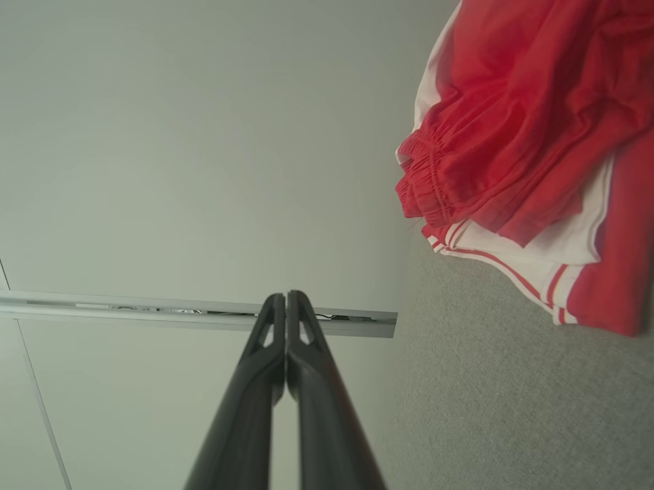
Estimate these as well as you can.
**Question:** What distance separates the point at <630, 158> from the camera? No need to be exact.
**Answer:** Approximately 187mm

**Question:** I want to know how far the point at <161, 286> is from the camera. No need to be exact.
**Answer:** Approximately 595mm

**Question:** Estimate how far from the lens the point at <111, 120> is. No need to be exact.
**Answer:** Approximately 494mm

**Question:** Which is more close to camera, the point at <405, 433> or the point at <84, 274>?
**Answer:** The point at <405, 433>

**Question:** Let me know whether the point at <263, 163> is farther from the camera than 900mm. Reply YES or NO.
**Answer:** NO

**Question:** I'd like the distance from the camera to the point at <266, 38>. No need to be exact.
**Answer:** Approximately 484mm

